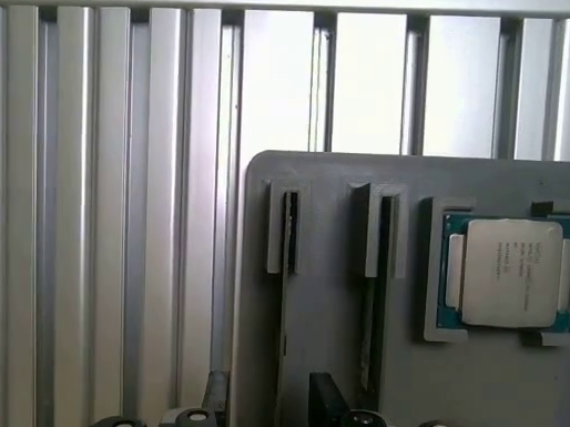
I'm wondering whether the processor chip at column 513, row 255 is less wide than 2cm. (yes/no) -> no
